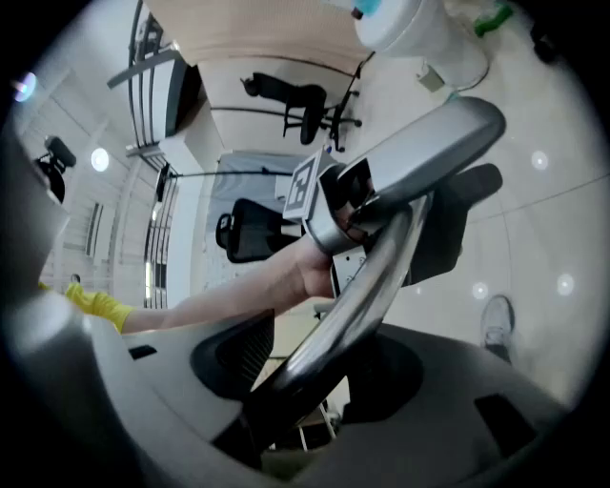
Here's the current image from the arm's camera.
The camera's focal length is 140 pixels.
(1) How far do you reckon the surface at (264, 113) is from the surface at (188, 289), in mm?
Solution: 3370 millimeters
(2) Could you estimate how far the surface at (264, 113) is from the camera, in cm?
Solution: 169.2 centimeters
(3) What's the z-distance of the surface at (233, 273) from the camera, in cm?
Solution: 196.9 centimeters
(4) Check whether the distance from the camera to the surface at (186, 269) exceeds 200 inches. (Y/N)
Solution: N
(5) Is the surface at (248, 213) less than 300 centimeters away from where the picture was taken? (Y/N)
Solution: Y
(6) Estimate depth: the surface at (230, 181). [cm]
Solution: 220.1 centimeters
